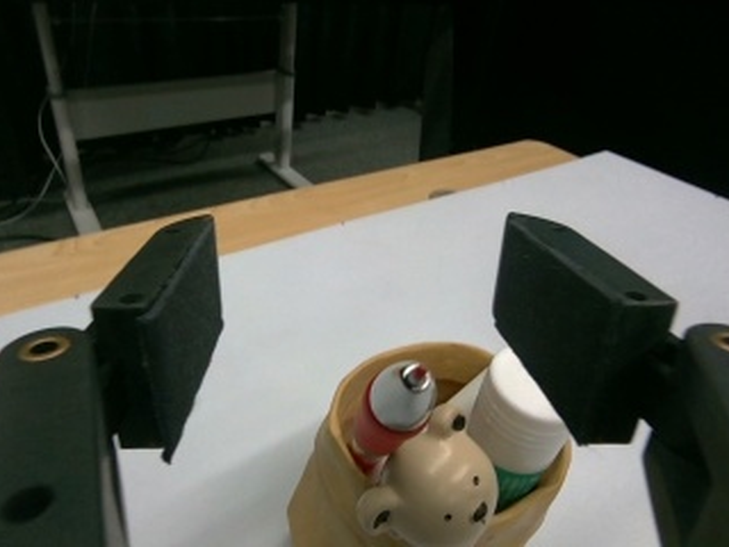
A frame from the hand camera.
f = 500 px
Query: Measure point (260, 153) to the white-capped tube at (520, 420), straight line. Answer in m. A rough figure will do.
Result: 2.04 meters
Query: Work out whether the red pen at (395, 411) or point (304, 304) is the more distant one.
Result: point (304, 304)
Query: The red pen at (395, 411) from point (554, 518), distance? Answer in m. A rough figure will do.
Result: 0.13 meters
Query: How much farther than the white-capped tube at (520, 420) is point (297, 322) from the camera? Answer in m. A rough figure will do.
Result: 0.17 meters
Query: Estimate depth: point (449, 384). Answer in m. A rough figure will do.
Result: 0.19 meters
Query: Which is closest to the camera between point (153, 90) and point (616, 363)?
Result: point (616, 363)
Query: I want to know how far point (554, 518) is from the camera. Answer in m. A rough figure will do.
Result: 0.22 meters
